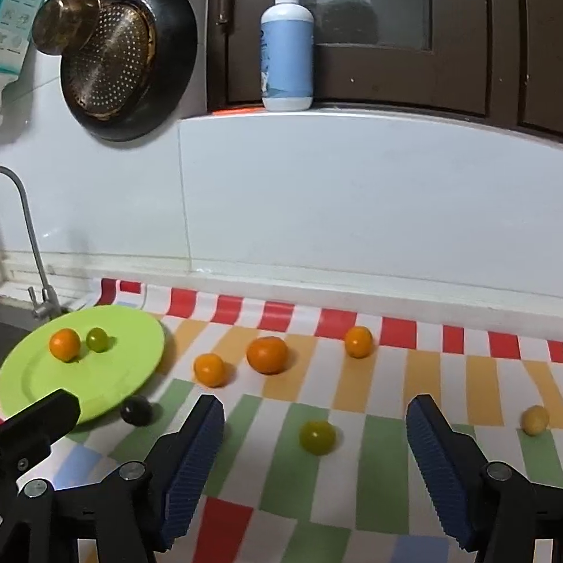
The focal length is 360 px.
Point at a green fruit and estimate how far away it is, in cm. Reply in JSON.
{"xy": [317, 435], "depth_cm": 26.5}
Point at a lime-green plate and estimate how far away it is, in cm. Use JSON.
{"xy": [32, 372], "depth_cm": 31.7}
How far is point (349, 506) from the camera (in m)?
0.227
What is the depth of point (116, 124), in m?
0.348
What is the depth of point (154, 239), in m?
0.457
